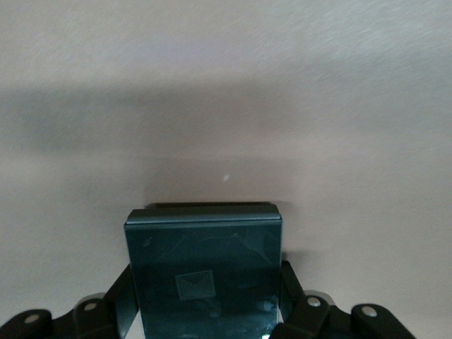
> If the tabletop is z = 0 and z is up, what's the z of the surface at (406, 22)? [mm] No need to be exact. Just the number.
0
